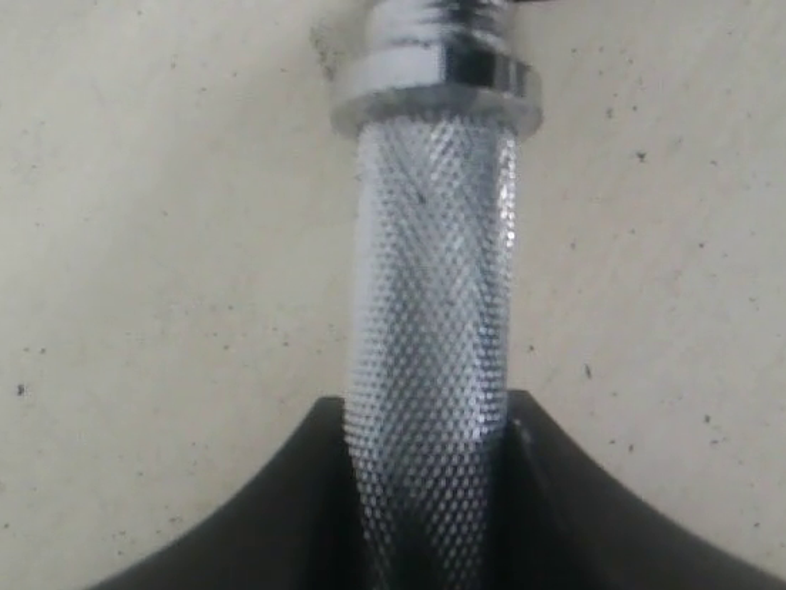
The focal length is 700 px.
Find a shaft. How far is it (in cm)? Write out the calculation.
Position in the image: (426, 402)
Opposite edges: (352, 342), (507, 342)
Span in the image = 507 − 352 = 155 px
True span ≈ 2.4 cm
Depth = focal length × true span ÷ span in the image = 700 × 2.4 ÷ 155 = 10.8 cm
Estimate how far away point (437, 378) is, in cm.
10.1
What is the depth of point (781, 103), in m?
0.152
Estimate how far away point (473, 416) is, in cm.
10.1
